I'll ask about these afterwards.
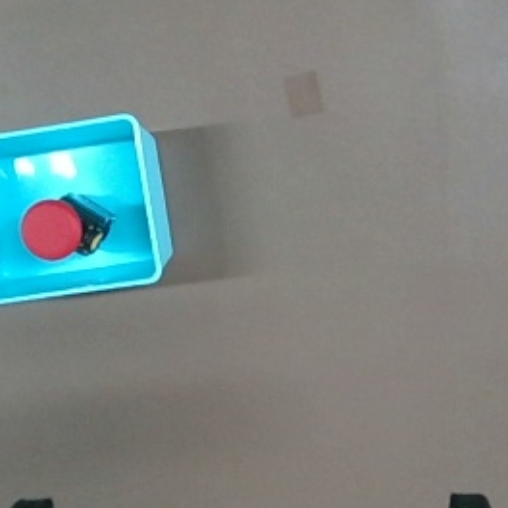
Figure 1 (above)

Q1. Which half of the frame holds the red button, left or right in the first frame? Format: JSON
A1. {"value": "left"}

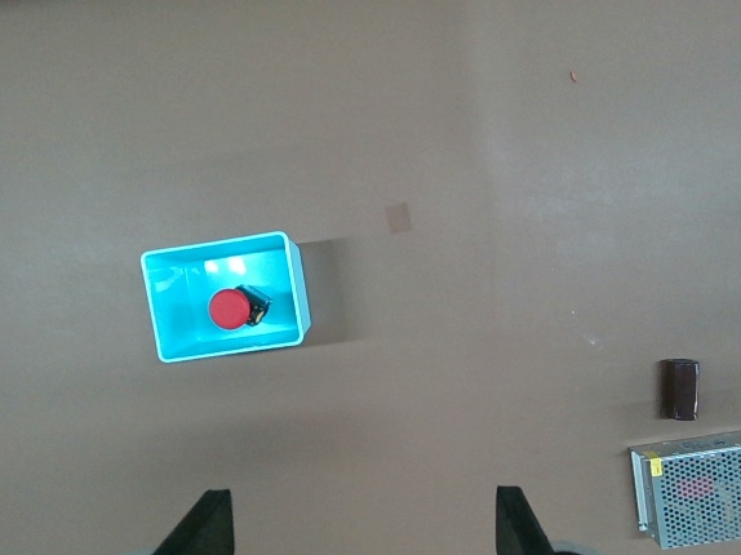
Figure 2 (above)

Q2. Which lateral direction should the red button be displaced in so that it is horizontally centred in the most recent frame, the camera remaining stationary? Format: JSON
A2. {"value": "right"}

